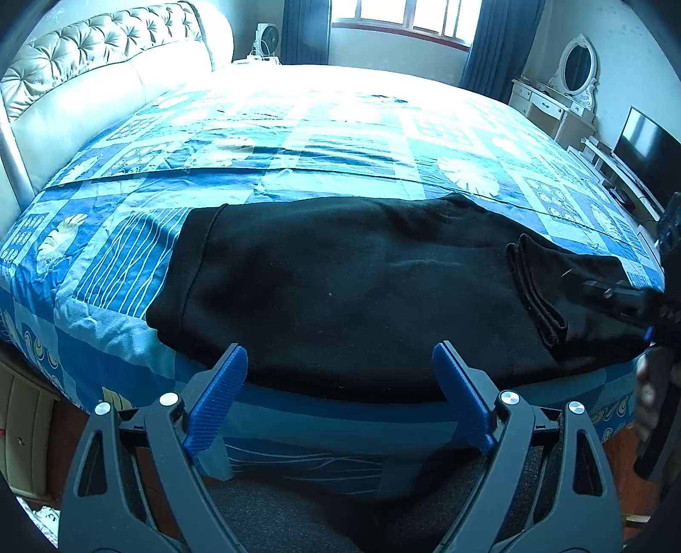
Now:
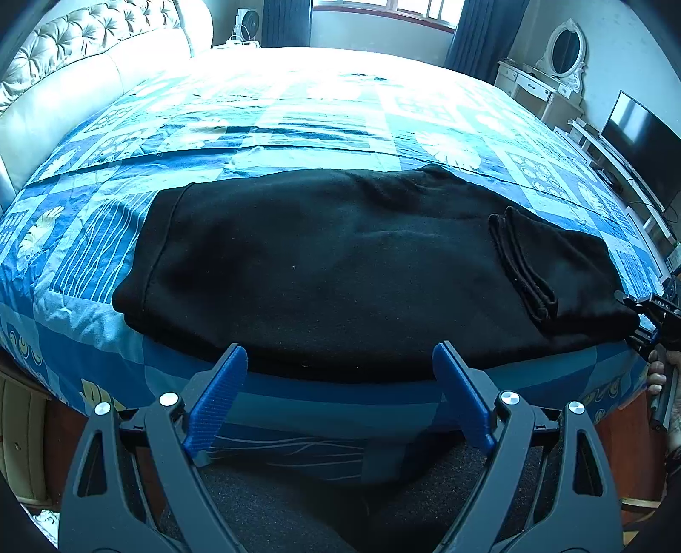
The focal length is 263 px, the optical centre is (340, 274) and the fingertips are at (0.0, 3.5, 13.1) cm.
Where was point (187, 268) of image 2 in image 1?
[225, 291]
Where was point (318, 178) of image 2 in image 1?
[349, 207]
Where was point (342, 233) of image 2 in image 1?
[372, 262]
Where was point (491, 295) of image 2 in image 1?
[507, 321]
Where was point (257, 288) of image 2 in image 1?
[293, 313]
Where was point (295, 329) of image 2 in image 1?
[328, 353]
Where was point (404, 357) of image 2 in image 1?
[428, 379]
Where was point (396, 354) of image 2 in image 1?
[421, 377]
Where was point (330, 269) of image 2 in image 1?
[361, 298]
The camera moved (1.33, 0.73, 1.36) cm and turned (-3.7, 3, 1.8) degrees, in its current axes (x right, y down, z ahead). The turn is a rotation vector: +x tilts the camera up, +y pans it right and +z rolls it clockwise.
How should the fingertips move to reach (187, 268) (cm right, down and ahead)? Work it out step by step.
In image 1: (225, 291)
Lens distortion: too large to triangulate
Depth by eye ≈ 16.4 cm
Right of the camera ≈ -10.9 cm
Down from the camera ≈ -0.4 cm
Offset = (right, down, depth) − fingertips = (-10.9, -0.4, 16.4) − (0.0, 3.5, 13.1) = (-10.9, -3.9, 3.3) cm
Between the fingers? no
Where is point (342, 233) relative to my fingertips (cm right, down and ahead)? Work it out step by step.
In image 1: (372, 262)
Lens distortion: small
Corrected for the turn = (372, 262) rotated by (3.7, -3, -1.8) degrees = (358, 244)
Disparity in x = 358 − 342 = 16 px
Pixels from centre = 358 − 340 = 18 px
Depth = (focal length × move right − pixels from centre × move ahead) ÷ disparity = (263 × 1.33 − 18 × 1.36) ÷ 16 = (349.79 − 24.48) ÷ 16 = 325.31 ÷ 16 = 20.3 cm
Right of the camera = (x − centre x) × depth ÷ focal length = (342 − 340) × 20.3 ÷ 263 = 0.2 cm
Down from the camera = (y − centre y) × depth ÷ focal length = (233 − 274) × 20.3 ÷ 263 = -3.2 cm
Offset = (right, down, depth) − fingertips = (0.2, -3.2, 20.3) − (0.0, 3.5, 13.1) = (0.2, -6.7, 7.2) cm
Between the fingers? no
